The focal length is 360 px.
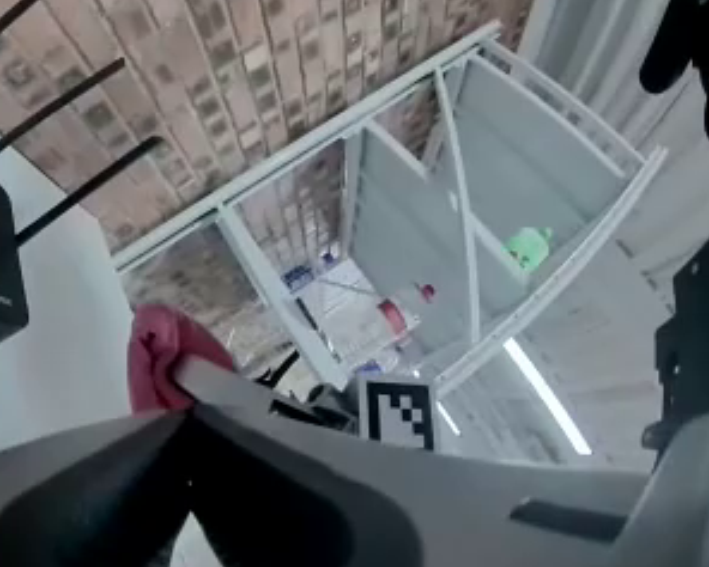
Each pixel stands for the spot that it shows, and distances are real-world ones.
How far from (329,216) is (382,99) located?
1.972 feet

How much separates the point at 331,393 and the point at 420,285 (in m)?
0.779

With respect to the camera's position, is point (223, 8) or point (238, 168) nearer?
point (223, 8)

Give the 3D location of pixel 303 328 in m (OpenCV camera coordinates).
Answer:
(-0.101, 0.095, 0.761)

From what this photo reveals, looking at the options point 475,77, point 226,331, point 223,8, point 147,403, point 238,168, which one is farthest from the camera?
point 226,331

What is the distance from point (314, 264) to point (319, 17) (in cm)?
76.9

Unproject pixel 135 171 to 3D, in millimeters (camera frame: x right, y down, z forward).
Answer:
(-426, -224, 607)

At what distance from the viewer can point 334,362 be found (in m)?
0.762

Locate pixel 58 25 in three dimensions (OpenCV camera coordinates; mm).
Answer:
(-365, -351, 293)

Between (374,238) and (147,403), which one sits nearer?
(147,403)

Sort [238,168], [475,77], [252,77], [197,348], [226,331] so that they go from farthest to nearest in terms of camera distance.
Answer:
[226,331] → [475,77] → [238,168] → [252,77] → [197,348]

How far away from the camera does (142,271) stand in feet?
3.005

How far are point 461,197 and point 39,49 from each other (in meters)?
0.844

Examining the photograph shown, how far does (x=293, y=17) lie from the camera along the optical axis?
0.582 meters

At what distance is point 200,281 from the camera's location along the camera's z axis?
1188 millimetres

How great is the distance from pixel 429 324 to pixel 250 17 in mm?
1164

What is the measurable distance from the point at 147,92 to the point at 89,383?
48.5 centimetres

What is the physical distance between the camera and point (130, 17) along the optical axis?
366 mm

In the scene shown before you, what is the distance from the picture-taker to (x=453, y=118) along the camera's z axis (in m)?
1.301

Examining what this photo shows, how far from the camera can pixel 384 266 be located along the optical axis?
4.960ft

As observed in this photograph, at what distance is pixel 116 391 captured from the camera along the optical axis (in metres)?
0.393

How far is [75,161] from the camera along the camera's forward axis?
0.484 metres

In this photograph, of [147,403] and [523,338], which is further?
[523,338]
